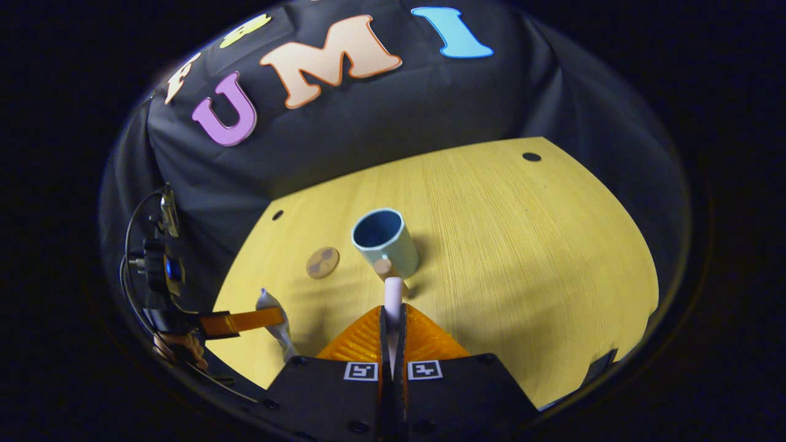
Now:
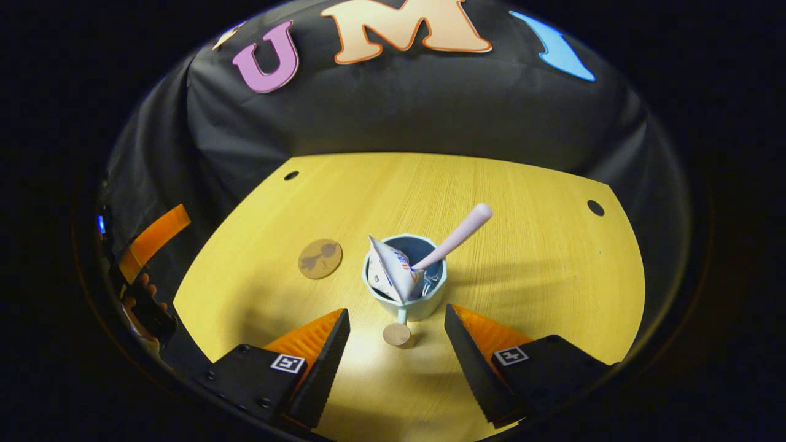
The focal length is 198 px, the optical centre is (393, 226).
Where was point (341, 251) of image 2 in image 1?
[337, 251]
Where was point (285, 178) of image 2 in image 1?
[273, 218]
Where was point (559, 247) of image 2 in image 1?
[504, 194]
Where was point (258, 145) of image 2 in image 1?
[239, 197]
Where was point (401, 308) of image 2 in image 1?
[382, 252]
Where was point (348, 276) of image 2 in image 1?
[348, 265]
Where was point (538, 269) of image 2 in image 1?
[491, 213]
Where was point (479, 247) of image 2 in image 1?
[438, 214]
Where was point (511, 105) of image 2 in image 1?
[431, 103]
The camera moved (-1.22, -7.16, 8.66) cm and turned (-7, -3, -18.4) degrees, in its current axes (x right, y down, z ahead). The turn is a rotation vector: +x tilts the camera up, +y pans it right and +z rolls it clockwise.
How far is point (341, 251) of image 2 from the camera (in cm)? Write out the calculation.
In image 1: (337, 251)
Lens distortion: small
Without the rotation = (337, 251) rotated by (7, 3, 18.4) degrees = (347, 210)
Shift in y = 210 - 251 = -41 px
Pixels from centre = 210 - 226 = -16 px
Depth = (focal length * move down - pixels from centre * move ahead) / shift = (198 * (-7.16) - (-16) * 8.66) / (-41) = (-1417.68 - (-138.56)) / (-41) = -1279.12 / (-41) = 31.2 cm
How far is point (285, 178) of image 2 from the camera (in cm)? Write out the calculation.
In image 1: (273, 218)
Lens distortion: too large to triangulate
Estimated depth ≈ 57.2 cm
